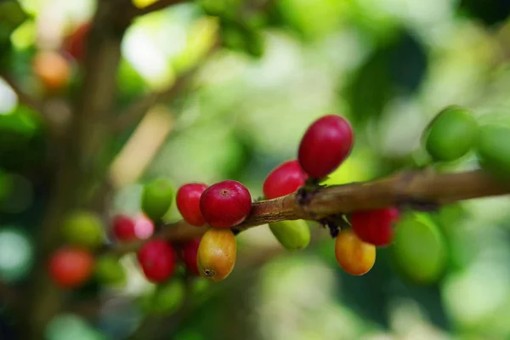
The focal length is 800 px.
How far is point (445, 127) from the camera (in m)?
0.172
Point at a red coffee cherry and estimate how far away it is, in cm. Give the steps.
Pixel: (325, 145)
Opposite edges: (308, 173), (342, 118)
Apparent size = √((342 − 308)² + (173 − 118)²) = 65 px
Actual size ≈ 1.6 cm
Distance = focal length × actual size ÷ apparent size = 800 × 1.6 ÷ 65 = 19.7 cm
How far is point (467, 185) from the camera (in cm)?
15.9
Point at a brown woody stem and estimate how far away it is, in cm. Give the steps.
Pixel: (354, 201)
Opposite edges: (116, 248), (503, 184)
Apparent size = √((503 − 116)² + (248 − 184)²) = 392 px
Actual size ≈ 8.4 cm
Distance = focal length × actual size ÷ apparent size = 800 × 8.4 ÷ 392 = 17.1 cm
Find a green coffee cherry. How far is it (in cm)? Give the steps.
Pixel: (419, 249)
Opposite edges: (410, 212), (427, 283)
Apparent size = √((427 − 410)² + (283 − 212)²) = 73 px
Actual size ≈ 1.6 cm
Distance = focal length × actual size ÷ apparent size = 800 × 1.6 ÷ 73 = 17.5 cm
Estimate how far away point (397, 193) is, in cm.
16.9
